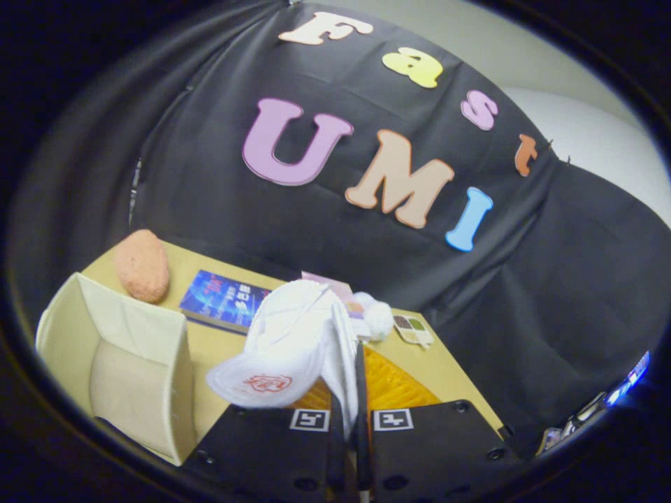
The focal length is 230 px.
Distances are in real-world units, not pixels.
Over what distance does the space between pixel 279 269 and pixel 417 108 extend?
0.882 meters

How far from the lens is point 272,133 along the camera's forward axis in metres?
0.636

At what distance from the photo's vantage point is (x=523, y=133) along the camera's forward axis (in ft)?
2.456

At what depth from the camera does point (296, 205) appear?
759mm

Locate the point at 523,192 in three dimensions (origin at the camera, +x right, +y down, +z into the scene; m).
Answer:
(1.006, -0.386, 0.893)

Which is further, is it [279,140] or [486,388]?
[486,388]

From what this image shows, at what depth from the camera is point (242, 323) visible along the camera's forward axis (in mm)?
453

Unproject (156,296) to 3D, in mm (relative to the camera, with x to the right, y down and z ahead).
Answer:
(-381, 102, 367)

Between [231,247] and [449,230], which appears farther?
[449,230]

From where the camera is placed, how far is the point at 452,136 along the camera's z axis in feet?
2.394

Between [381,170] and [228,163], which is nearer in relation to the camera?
[228,163]

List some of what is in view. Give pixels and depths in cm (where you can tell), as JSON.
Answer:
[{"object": "small white fluffy ball", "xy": [379, 318], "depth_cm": 60.2}, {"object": "pink rough oval sponge", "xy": [142, 265]}, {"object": "white fabric slipper", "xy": [291, 343]}, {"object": "yellow ridged mat", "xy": [392, 384]}, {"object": "cream open storage box", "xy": [117, 363]}, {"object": "blue book", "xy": [221, 300], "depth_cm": 48.8}]

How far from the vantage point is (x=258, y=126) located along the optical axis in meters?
0.615

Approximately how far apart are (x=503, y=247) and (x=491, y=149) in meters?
0.592

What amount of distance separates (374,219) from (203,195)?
0.626m

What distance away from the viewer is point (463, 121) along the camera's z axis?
0.702 meters

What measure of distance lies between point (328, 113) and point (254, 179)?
1.161ft

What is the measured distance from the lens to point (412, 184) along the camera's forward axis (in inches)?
31.25
